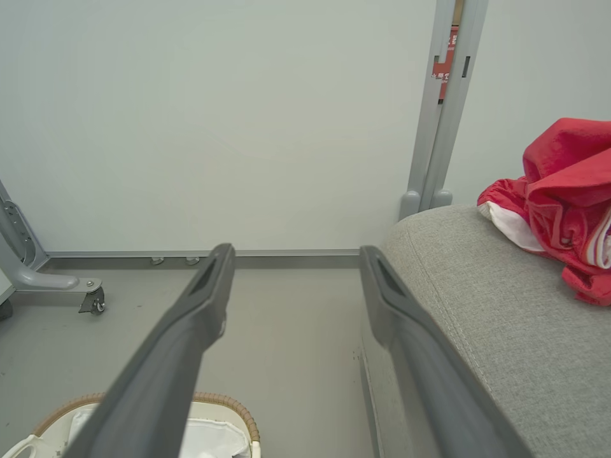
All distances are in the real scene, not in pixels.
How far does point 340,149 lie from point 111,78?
47.5 cm

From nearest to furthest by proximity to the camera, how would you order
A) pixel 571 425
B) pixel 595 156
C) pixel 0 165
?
pixel 571 425 → pixel 595 156 → pixel 0 165

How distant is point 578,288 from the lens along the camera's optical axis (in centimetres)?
25.0

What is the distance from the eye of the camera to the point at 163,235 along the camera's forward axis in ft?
2.583

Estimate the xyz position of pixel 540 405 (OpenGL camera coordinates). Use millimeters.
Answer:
(157, -118, -201)

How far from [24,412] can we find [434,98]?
3.244 ft

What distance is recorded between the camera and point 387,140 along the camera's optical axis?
0.659 m

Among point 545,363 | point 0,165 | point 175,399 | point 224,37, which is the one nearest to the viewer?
point 175,399

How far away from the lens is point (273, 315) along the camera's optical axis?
729 millimetres

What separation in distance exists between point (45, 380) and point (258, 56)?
2.549ft

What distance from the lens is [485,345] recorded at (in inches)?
9.81

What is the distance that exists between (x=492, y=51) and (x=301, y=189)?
1.405ft

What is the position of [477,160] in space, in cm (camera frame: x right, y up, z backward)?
(35.9, 14.2, -67.6)

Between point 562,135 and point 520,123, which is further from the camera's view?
point 520,123

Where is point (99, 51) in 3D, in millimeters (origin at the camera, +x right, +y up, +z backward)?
(-387, 336, -575)

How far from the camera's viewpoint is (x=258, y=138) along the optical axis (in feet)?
2.167

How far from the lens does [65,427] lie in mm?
375

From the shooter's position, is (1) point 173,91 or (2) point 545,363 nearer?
(2) point 545,363

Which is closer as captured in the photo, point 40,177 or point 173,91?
point 173,91

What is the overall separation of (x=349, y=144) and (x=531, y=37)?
35.1 centimetres

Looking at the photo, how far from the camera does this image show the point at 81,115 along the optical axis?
2.083 ft

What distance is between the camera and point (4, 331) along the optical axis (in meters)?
0.683

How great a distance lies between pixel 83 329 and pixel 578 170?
91.7 centimetres
